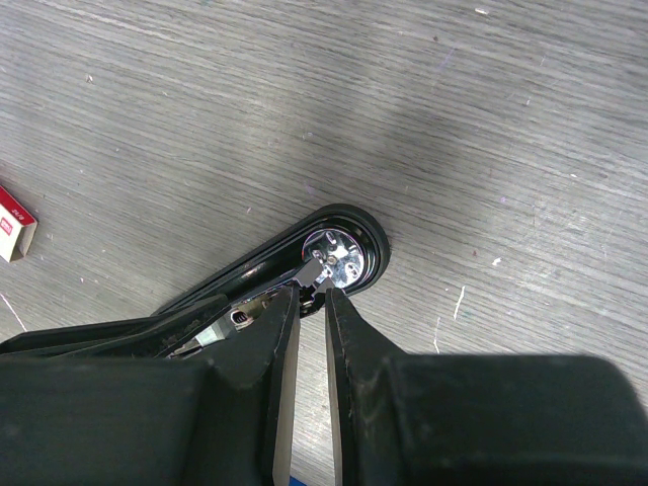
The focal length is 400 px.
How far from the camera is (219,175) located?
19.1 centimetres

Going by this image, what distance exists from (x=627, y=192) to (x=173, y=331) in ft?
0.533

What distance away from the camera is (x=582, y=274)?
15.1 cm

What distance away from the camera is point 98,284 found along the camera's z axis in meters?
0.256

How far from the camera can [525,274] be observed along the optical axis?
0.158 meters

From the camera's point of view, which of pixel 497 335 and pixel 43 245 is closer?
pixel 497 335

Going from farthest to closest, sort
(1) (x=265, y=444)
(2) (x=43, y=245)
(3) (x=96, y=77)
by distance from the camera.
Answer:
(2) (x=43, y=245)
(3) (x=96, y=77)
(1) (x=265, y=444)

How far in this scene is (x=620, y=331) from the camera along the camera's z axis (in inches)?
6.06

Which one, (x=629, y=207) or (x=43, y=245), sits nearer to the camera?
(x=629, y=207)

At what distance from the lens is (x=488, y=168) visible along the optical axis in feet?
0.486

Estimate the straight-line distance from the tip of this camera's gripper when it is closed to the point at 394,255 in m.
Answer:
0.046

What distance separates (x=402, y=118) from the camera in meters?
0.152

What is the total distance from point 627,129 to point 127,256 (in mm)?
245

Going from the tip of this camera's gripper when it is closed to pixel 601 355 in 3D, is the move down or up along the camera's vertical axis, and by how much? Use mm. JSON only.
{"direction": "down", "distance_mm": 26}

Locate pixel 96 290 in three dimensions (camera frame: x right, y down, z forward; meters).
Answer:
(-0.146, 0.028, 0.260)

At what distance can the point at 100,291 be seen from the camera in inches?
10.17

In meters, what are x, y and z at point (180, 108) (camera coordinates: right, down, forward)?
(-0.064, -0.065, 0.184)

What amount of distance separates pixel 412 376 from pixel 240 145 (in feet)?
0.538

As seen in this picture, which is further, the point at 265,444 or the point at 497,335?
the point at 497,335

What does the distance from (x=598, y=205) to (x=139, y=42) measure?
0.201 m

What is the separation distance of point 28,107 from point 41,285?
0.127 metres

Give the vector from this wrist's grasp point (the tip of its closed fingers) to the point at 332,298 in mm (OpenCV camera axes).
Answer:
(7, -2, -21)

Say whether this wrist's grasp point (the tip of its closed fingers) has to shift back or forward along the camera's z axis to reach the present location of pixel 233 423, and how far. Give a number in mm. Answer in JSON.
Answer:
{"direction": "back", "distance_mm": 99}

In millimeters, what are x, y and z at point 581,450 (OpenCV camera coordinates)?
(20, 15, 29)

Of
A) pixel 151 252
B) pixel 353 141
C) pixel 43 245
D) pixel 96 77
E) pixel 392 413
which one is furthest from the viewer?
pixel 43 245

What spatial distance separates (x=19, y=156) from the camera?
0.236 m

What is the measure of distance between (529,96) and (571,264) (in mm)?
65
